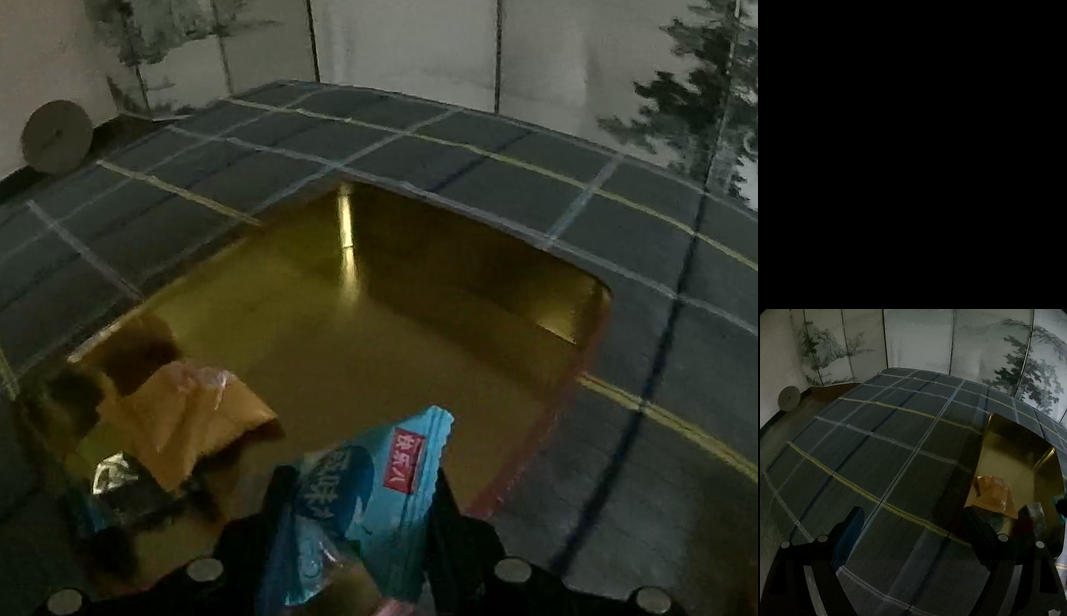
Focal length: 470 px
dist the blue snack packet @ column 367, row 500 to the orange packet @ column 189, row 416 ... 4 inches
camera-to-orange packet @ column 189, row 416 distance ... 7 inches
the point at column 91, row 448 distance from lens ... 8 inches
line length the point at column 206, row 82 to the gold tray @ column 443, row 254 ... 66 inches
